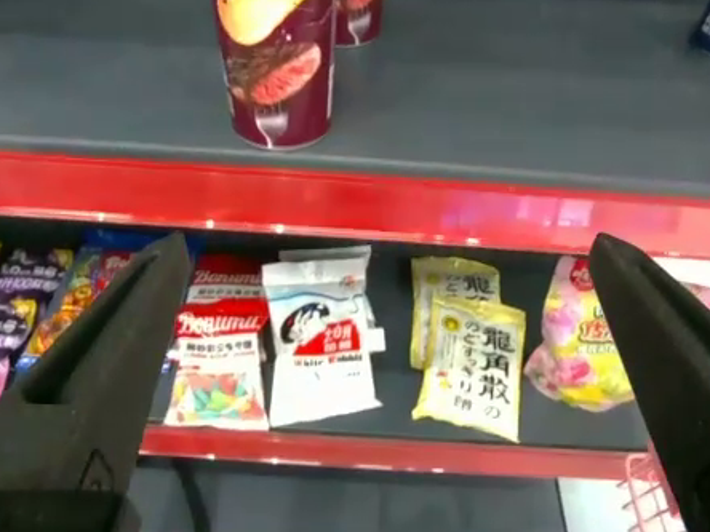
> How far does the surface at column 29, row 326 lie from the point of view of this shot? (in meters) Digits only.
0.710
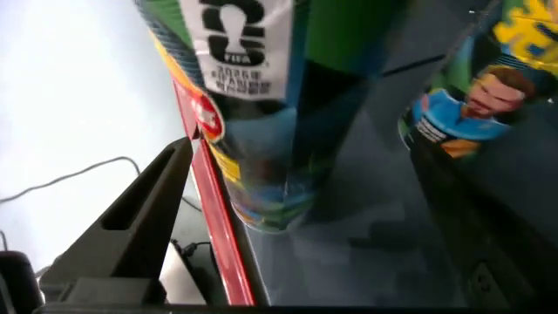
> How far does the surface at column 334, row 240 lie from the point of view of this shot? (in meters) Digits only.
0.219
